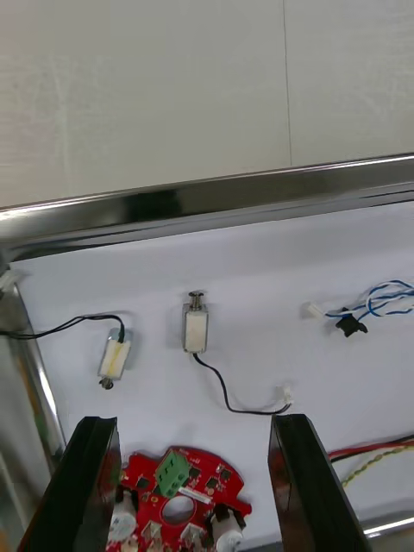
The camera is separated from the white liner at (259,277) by 16.5 cm.
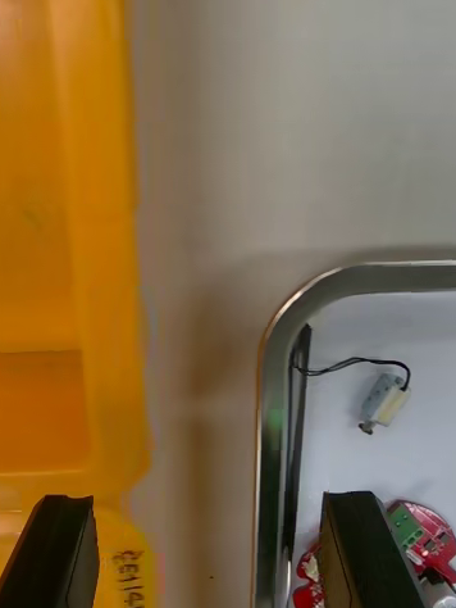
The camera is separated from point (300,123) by 18.3 cm.
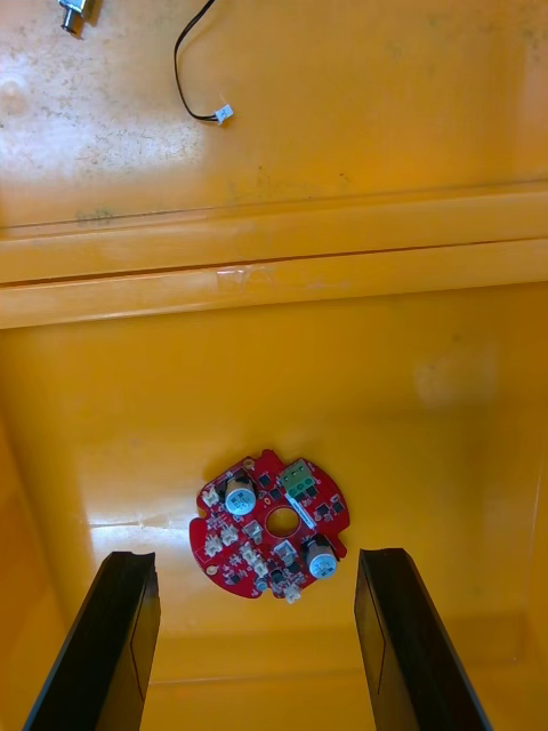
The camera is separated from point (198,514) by 26.2 cm.
